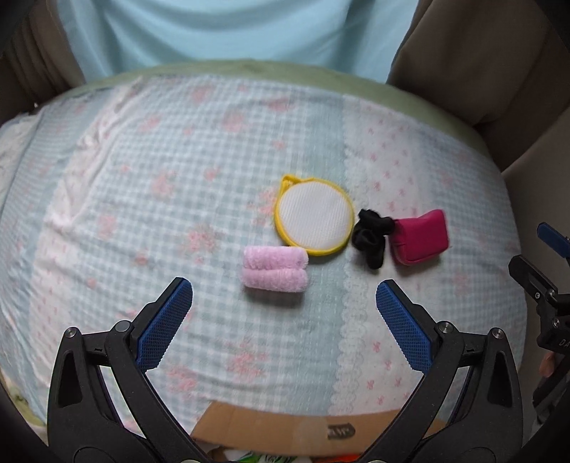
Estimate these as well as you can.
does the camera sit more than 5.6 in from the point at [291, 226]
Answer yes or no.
yes
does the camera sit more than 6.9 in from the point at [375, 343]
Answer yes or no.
yes
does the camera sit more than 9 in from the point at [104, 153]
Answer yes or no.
yes
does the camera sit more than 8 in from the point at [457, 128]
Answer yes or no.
yes
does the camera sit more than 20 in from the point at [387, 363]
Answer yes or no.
no
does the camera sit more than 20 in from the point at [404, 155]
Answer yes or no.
no
